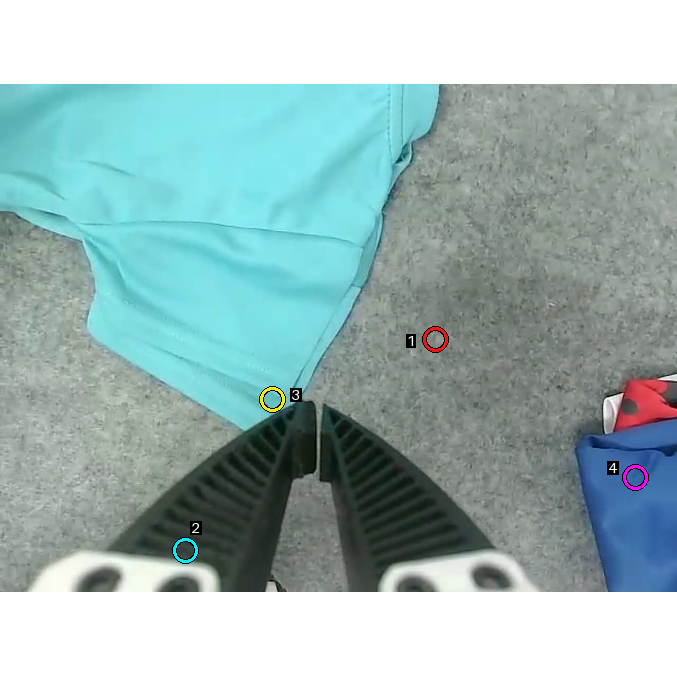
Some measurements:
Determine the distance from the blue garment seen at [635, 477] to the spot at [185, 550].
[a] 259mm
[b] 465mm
a
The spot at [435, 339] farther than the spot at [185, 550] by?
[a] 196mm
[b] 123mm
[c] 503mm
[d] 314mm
a
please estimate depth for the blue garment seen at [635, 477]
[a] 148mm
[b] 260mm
b
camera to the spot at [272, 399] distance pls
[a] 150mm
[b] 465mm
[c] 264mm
c
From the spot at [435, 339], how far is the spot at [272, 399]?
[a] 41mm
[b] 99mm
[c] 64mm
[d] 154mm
b
